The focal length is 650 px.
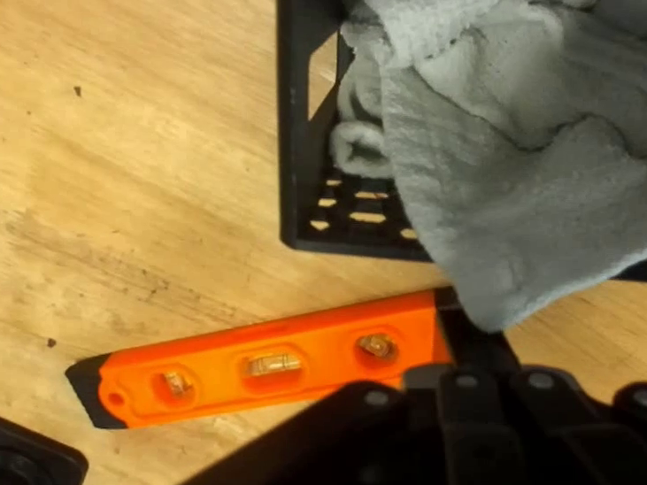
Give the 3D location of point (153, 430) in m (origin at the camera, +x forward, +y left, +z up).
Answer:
(0.378, 0.098, -0.109)

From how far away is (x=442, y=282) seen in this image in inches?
12.32

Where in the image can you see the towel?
[559,168]

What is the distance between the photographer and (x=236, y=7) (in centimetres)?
27.5

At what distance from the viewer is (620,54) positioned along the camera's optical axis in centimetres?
18.2

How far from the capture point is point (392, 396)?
12.1 cm

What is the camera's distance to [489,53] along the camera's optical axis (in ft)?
0.662

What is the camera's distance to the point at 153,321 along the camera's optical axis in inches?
13.63

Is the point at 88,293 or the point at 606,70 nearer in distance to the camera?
the point at 606,70

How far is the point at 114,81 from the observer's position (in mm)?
296

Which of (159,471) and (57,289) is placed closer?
(57,289)

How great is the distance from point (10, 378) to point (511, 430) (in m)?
0.349

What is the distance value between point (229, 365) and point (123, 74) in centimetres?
14.8

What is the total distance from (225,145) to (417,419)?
20.4cm

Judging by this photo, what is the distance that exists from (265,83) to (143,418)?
0.627ft

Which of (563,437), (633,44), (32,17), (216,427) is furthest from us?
(216,427)

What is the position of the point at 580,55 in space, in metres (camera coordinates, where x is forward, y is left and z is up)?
(0.188, -0.075, 0.054)

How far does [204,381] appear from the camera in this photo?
0.338 meters
